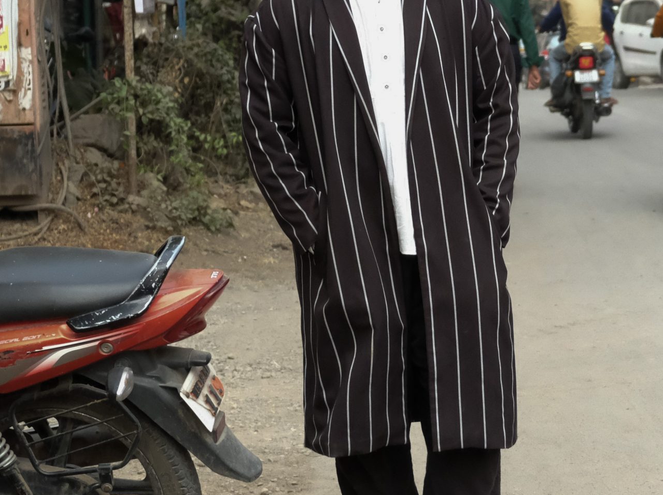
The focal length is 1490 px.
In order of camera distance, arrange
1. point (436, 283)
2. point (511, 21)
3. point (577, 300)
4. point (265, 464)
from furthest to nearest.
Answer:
point (511, 21)
point (577, 300)
point (265, 464)
point (436, 283)

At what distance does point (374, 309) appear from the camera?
3432 mm

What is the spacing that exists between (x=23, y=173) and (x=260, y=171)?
493 centimetres

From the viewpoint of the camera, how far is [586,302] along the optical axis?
7638 millimetres

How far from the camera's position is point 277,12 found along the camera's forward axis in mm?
3498

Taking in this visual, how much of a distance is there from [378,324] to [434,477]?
1.38 feet

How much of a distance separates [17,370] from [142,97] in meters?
5.79

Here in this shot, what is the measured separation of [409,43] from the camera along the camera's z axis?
344 cm

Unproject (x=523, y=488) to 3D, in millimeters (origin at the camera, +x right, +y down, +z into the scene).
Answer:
(619, 775, 4814)

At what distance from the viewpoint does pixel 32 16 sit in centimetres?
801

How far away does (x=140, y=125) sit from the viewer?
9.45 metres

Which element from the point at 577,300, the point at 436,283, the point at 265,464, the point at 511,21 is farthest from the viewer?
the point at 511,21

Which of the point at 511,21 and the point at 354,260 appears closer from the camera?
the point at 354,260

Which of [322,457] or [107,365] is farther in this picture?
[322,457]

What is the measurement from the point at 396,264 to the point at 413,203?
0.50 feet

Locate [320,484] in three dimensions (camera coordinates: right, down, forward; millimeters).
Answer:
(-37, 783, 4946)

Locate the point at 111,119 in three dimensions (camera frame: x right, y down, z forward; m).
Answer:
(-1.35, -0.79, 9.18)

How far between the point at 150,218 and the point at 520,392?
3562 mm

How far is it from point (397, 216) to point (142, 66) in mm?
6957

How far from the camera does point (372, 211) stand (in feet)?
11.3

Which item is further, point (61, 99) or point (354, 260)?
point (61, 99)

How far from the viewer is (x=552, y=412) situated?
567 centimetres

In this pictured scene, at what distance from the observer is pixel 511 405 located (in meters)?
3.52
